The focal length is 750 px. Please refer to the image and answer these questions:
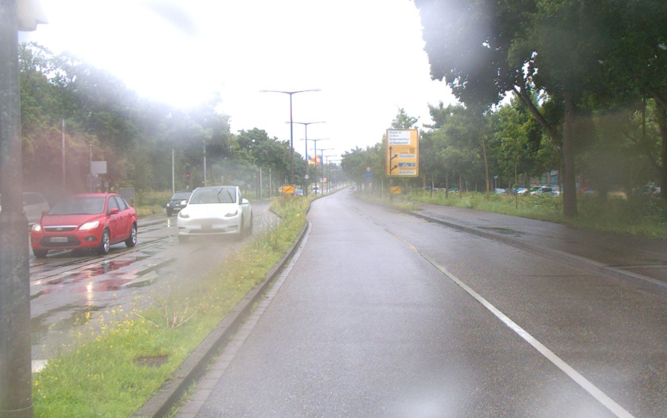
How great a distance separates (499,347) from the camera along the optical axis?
289 inches

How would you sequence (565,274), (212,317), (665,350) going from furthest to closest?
(565,274), (212,317), (665,350)

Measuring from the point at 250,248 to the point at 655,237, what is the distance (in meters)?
12.0

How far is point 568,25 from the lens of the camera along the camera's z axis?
1898 centimetres

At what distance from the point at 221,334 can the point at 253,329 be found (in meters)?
0.97

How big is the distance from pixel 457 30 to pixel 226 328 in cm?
2075

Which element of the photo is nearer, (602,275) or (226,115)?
(602,275)

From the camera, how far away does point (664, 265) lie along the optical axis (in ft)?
45.5

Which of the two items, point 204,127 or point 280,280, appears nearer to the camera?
point 280,280

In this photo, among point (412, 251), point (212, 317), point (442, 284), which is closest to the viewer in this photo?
point (212, 317)

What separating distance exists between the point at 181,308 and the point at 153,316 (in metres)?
0.41

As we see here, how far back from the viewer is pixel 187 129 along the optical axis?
67.0 meters

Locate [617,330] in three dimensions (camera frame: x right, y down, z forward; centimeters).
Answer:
(322, 131, 838)

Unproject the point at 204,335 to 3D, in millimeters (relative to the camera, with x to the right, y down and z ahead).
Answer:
(-1206, 1128, 7086)

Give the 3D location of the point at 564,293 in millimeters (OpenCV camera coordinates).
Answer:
(3548, 1240, 11385)

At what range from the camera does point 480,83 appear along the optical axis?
103ft

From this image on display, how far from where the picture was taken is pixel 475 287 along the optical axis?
11666mm

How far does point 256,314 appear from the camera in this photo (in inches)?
358

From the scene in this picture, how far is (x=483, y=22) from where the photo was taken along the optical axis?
83.3 feet

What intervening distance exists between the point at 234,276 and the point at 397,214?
176 ft

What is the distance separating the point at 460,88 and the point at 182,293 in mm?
24519

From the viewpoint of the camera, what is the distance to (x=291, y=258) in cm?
1556

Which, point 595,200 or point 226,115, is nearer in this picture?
point 595,200
